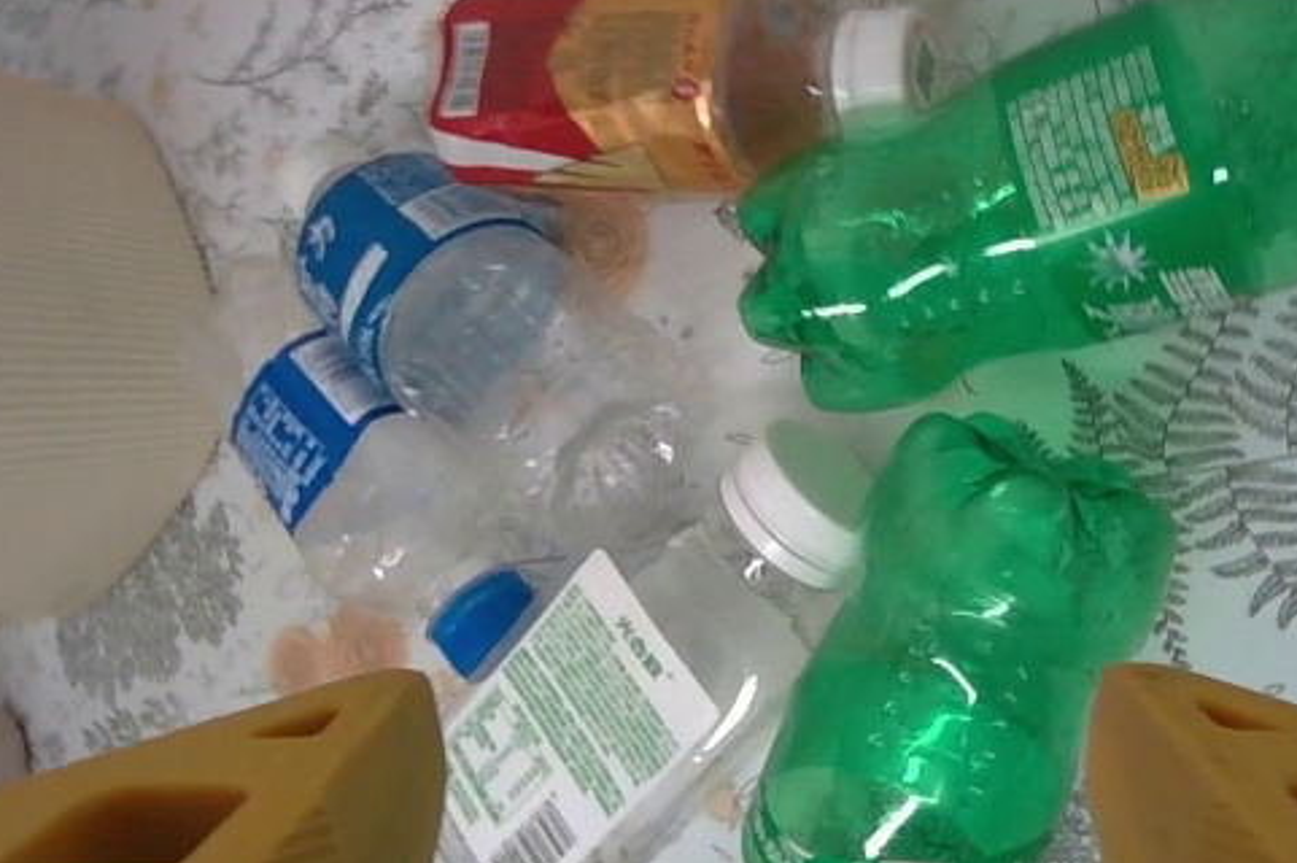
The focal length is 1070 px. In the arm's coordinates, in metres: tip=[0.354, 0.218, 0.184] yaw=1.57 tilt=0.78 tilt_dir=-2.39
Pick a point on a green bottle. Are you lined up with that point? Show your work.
Green bottle: at (961, 716)
Spot straight below the gripper: (1147, 557)
Error right in the image ≈ -0.030 m
Error up in the image ≈ -0.030 m
Image right, in the arm's axes = (cos(yaw), sin(yaw)) = (cos(1.57), sin(1.57)) = (0.001, 1.000)
Image up, in the arm's axes = (-sin(yaw), cos(yaw)) = (-1.000, 0.001)
Move = error right × image right + error up × image up = -0.030 × (0.001, 1.000) + (-0.030) × (-1.000, 0.001) = (0.030, -0.030) m
Target = tip + move = (0.354, 0.218) + (0.030, -0.030) = (0.384, 0.188) m
Distance to move = √(0.030² + (-0.030)²) = 0.042 m
Lined up (within 0.02 m)? 0.042 ≥ 0.02, so no
